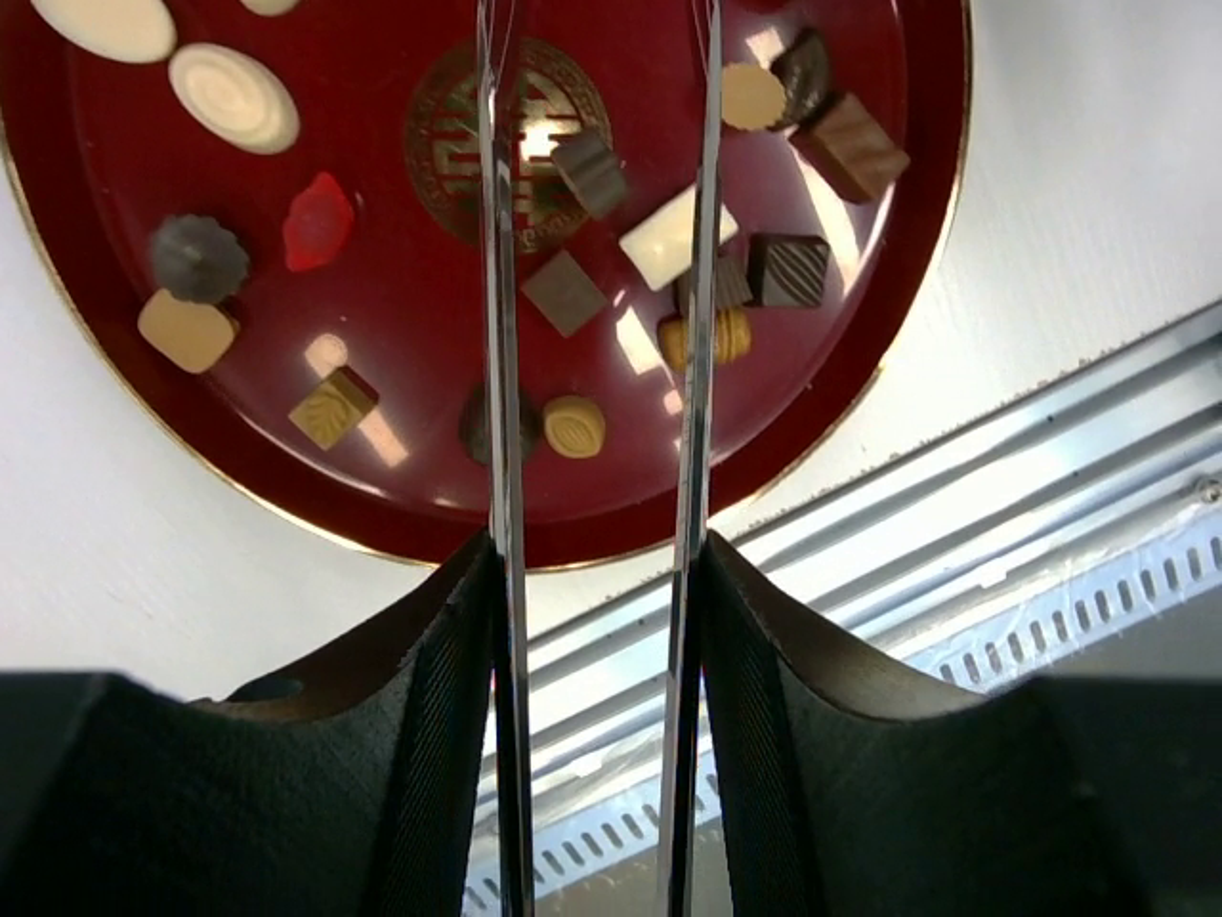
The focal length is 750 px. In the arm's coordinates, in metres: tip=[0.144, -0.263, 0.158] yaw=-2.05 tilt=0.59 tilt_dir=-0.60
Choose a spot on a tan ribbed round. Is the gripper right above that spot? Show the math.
Tan ribbed round: at (573, 425)
Going straight down, the gripper lands at: (569, 408)
Gap right in the picture ≈ 0.002 m
Gap up in the picture ≈ -0.006 m
Picture right, in the arm's axes = (cos(yaw), sin(yaw)) = (cos(-2.05), sin(-2.05)) = (-0.461, -0.887)
Picture up, in the arm's axes = (-sin(yaw), cos(yaw)) = (0.887, -0.461)
Move = gap right × picture right + gap up × picture up = 0.002 × (-0.461, -0.887) + (-0.006) × (0.887, -0.461) = (-0.006, 0.001) m
Goal = tip + move = (0.144, -0.263) + (-0.006, 0.001) = (0.138, -0.262) m
Distance to move = √((-0.006)² + 0.001²) = 0.006 m
Lined up (within 0.02 m)? 0.006 < 0.02, so yes
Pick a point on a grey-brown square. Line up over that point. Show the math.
Grey-brown square: at (566, 291)
Going straight down, the gripper lands at: (569, 408)
Gap right in the picture ≈ -0.001 m
Gap up in the picture ≈ 0.042 m
Picture right, in the arm's axes = (cos(yaw), sin(yaw)) = (cos(-2.05), sin(-2.05)) = (-0.461, -0.887)
Picture up, in the arm's axes = (-sin(yaw), cos(yaw)) = (0.887, -0.461)
Move = gap right × picture right + gap up × picture up = -0.001 × (-0.461, -0.887) + 0.042 × (0.887, -0.461) = (0.038, -0.018) m
Goal = tip + move = (0.144, -0.263) + (0.038, -0.018) = (0.182, -0.281) m
Distance to move = √(0.038² + (-0.018)²) = 0.042 m
Already lined up (within 0.02 m)? 0.042 ≥ 0.02, so no
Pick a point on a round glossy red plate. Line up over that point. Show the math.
Round glossy red plate: at (411, 316)
Going straight down, the gripper lands at: (569, 408)
Gap right in the picture ≈ -0.056 m
Gap up in the picture ≈ 0.032 m
Picture right, in the arm's axes = (cos(yaw), sin(yaw)) = (cos(-2.05), sin(-2.05)) = (-0.461, -0.887)
Picture up, in the arm's axes = (-sin(yaw), cos(yaw)) = (0.887, -0.461)
Move = gap right × picture right + gap up × picture up = -0.056 × (-0.461, -0.887) + 0.032 × (0.887, -0.461) = (0.054, 0.035) m
Goal = tip + move = (0.144, -0.263) + (0.054, 0.035) = (0.198, -0.228) m
Distance to move = √(0.054² + 0.035²) = 0.064 m
Already lined up (within 0.02 m)? 0.064 ≥ 0.02, so no
